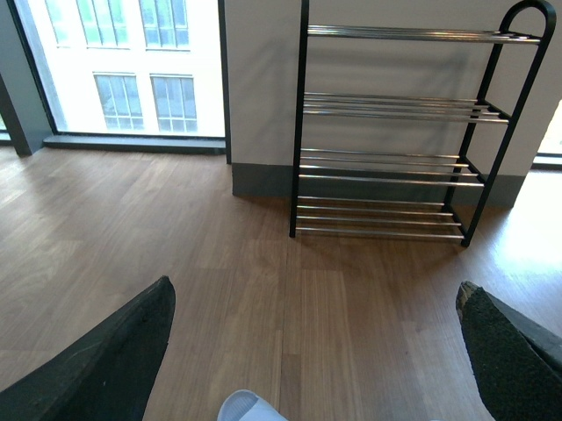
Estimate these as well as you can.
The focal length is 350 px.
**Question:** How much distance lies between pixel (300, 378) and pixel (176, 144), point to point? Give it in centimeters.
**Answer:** I'd say 121.8 cm.

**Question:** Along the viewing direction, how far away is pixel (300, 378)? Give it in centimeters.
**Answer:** 63.7 cm or so.

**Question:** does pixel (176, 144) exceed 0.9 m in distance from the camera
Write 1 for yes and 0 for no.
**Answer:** 1

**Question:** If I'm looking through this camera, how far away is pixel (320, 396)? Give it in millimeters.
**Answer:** 608 mm from the camera.

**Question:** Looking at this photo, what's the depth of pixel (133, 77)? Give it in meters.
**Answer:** That's 1.570 m.

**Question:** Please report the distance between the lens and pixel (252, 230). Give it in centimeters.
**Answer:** I'd say 102.8 cm.

